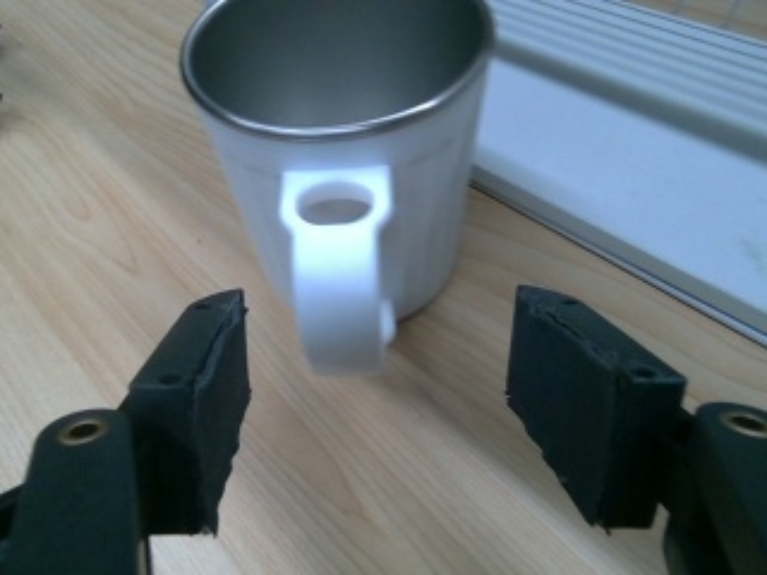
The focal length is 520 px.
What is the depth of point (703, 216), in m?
0.198
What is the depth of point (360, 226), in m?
0.120
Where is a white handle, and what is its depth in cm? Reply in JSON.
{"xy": [336, 200], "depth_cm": 13.4}
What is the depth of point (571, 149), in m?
0.226
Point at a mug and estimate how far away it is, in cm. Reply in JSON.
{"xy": [284, 65], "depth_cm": 16.7}
